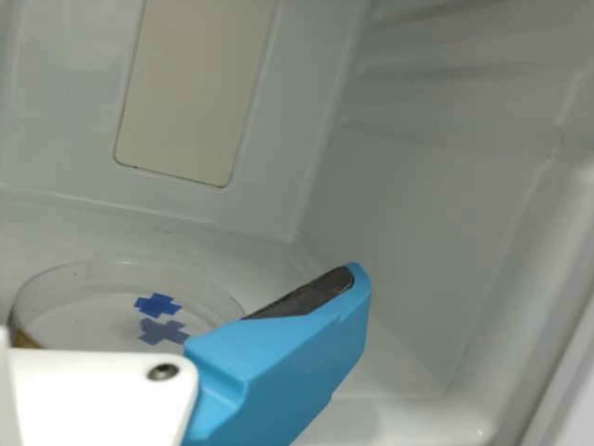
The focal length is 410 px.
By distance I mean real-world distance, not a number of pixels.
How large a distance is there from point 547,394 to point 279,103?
31.0 cm

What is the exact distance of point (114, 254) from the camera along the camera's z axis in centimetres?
29.0

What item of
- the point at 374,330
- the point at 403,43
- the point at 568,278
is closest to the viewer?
the point at 568,278

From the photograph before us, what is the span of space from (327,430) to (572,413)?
9.3cm

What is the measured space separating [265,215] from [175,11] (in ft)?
0.646

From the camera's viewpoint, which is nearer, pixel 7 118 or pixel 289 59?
pixel 7 118

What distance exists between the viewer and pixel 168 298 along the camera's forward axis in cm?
23.9

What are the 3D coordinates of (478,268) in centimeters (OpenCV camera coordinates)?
(9.7, 2.4, 21.8)

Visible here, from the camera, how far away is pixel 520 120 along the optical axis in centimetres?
21.4

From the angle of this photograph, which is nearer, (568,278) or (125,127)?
(568,278)

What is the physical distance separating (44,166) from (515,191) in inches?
13.82

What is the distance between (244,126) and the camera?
38.9 centimetres

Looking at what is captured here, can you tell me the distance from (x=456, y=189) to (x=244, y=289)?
158mm

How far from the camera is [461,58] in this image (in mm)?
264

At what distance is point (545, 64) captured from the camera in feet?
0.678

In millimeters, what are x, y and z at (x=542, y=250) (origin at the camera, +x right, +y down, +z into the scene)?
(112, 13, 187)

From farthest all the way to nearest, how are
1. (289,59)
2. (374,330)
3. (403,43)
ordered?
(289,59) > (403,43) > (374,330)

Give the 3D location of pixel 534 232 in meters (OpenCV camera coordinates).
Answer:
(0.111, 0.005, 0.193)

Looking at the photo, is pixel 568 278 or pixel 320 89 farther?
pixel 320 89

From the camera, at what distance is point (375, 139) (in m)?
0.336

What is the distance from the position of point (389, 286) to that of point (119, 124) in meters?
0.262

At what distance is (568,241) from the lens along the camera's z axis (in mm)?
178

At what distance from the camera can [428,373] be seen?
23.3 centimetres
